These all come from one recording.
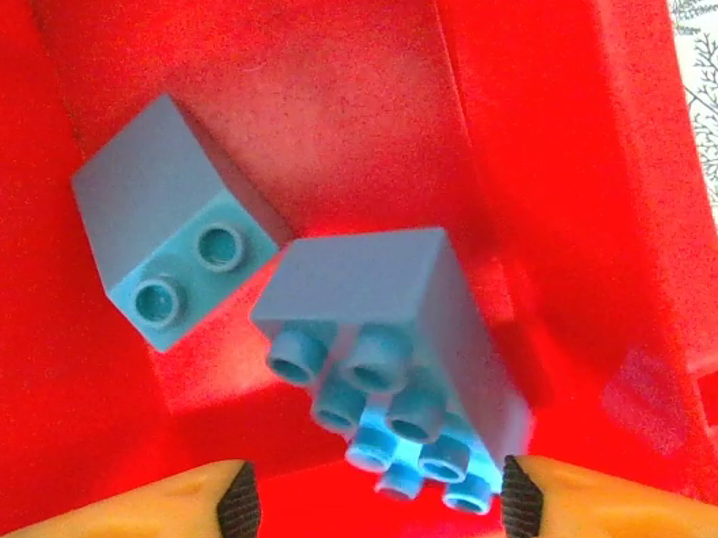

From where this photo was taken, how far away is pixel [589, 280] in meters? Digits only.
0.089

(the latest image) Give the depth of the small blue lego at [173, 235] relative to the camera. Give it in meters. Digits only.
0.101

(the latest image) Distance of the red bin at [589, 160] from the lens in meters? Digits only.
0.076

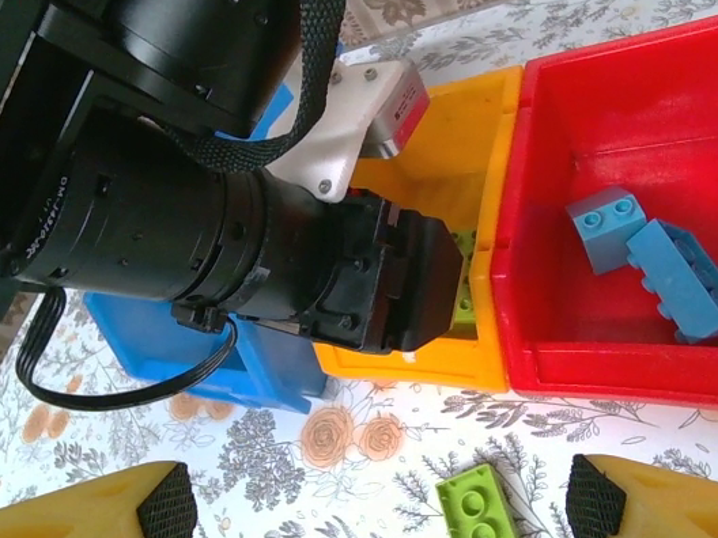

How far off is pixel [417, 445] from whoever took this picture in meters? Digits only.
0.307

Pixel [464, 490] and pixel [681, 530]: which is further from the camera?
pixel [464, 490]

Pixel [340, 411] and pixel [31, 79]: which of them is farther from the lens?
pixel [340, 411]

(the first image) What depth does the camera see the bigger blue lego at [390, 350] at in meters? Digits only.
0.086

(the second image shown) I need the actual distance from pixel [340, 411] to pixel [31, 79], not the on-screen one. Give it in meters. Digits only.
0.265

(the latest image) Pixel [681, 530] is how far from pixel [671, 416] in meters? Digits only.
0.217

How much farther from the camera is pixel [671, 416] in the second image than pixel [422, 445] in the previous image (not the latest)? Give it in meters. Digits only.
0.142

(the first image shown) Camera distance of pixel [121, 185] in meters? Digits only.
0.116

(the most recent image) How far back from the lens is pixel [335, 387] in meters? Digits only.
0.359

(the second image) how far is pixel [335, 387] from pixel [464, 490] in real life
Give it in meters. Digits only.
0.118

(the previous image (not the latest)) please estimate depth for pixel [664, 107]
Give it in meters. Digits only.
0.063

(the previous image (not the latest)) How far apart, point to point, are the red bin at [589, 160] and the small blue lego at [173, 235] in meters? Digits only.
0.073

